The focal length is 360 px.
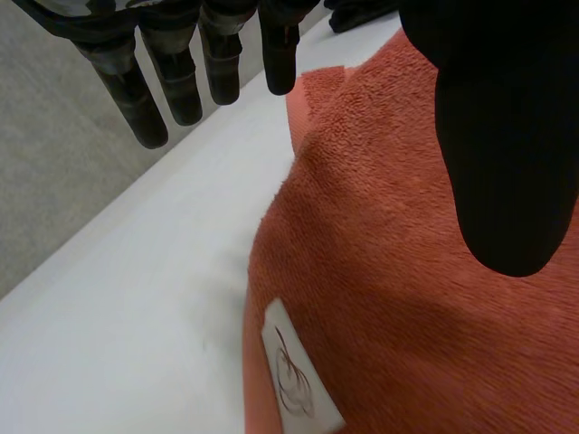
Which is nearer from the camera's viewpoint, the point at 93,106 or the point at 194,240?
the point at 194,240

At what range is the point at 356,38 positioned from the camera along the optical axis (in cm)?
55.7

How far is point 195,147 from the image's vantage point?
23.43 inches

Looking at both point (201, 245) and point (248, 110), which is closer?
point (201, 245)

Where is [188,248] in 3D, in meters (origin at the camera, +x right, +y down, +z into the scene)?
(-0.092, 0.025, 0.321)

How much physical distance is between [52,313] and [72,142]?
34.4 centimetres

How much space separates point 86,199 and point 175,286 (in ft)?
1.461

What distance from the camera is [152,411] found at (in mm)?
198

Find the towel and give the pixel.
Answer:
[407,316]

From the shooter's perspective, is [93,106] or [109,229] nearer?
[109,229]

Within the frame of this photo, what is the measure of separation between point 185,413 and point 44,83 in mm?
608

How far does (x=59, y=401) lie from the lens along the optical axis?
0.824 feet

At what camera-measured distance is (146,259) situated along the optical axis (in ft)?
1.152

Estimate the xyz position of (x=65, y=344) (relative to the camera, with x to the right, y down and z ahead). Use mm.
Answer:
(-198, 110, 310)

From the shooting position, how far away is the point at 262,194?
1.054 feet

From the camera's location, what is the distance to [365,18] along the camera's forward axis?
1.918 feet

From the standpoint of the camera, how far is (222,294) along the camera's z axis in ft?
0.800

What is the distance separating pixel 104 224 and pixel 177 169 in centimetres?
14.3

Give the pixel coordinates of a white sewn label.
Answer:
(298, 381)
